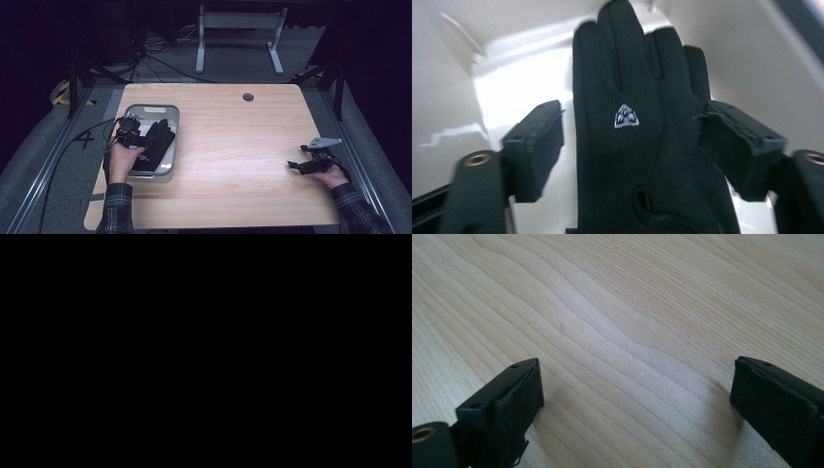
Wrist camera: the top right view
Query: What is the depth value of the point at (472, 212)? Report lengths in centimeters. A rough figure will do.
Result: 5cm
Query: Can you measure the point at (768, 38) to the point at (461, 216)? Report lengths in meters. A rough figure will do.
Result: 0.27m
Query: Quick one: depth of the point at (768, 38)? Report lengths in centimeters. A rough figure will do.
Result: 21cm
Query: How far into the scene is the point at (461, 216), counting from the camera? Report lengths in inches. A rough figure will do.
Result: 2in
